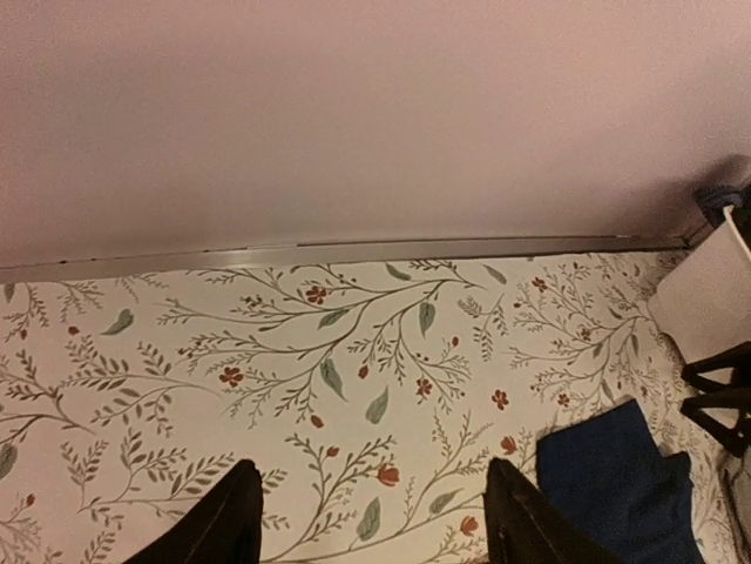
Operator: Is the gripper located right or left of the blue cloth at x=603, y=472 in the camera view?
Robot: left
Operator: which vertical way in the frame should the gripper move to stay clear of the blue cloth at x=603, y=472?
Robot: up
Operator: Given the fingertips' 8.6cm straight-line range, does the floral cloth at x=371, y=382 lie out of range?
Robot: yes
